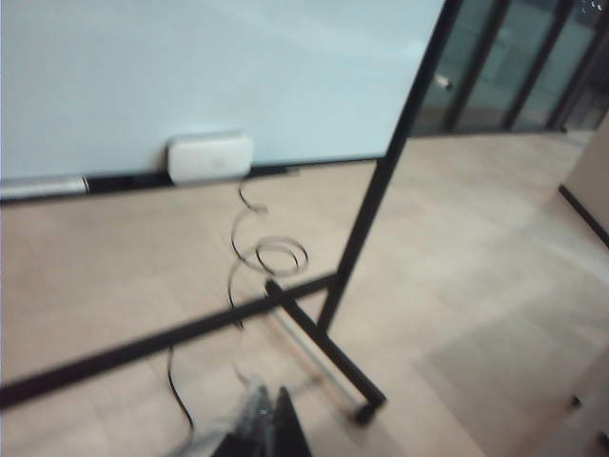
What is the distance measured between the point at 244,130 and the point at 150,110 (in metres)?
0.15

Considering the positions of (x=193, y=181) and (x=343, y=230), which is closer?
(x=193, y=181)

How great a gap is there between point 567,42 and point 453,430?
426.8 centimetres

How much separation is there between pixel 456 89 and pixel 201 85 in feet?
11.54

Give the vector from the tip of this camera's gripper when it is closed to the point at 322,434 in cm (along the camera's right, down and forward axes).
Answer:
(3.2, 47.6, 99.2)

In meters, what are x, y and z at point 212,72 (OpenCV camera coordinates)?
(-0.133, -0.208, 0.574)

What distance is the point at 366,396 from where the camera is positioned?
1.12 meters

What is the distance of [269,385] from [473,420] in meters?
0.59

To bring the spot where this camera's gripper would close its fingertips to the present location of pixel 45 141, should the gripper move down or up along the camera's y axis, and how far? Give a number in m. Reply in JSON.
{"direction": "up", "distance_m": 0.137}

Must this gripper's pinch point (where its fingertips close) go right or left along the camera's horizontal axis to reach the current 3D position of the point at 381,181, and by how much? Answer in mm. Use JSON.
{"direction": "right", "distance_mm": 165}

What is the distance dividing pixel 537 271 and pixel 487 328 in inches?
26.91

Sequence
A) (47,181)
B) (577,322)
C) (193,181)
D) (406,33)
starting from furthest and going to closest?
(577,322), (406,33), (193,181), (47,181)

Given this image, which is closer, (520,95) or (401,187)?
(401,187)

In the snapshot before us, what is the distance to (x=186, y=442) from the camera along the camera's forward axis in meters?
0.98

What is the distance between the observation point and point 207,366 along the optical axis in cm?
117.3

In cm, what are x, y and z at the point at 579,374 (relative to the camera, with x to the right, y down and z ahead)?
(94.4, 51.3, 153.2)

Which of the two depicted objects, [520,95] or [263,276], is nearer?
[263,276]

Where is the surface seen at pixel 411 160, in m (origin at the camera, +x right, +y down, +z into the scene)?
(0.707, -0.496, 3.092)

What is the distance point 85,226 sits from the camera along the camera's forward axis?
154.8 centimetres

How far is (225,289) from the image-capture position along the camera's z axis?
144.7 centimetres

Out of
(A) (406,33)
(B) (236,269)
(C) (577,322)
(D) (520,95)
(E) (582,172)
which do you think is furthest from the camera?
(D) (520,95)

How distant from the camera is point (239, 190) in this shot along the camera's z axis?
2054 millimetres

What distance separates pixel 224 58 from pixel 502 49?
3761 millimetres

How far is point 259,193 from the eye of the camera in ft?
6.84

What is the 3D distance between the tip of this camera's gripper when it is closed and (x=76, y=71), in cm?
49.6

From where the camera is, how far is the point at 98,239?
4.935ft

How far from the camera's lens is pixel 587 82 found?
4579mm
